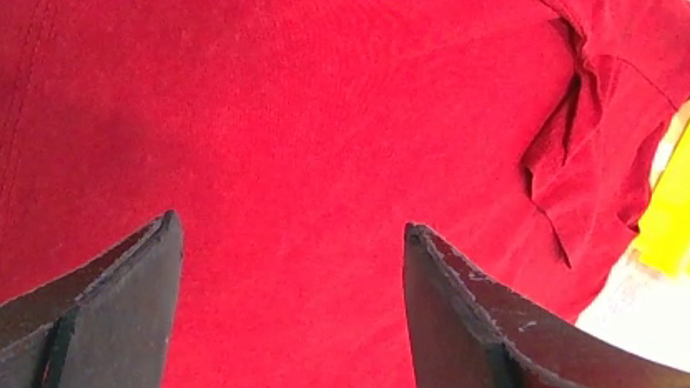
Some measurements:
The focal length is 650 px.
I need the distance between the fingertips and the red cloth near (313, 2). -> Around 151 mm to the red cloth near (313, 2).
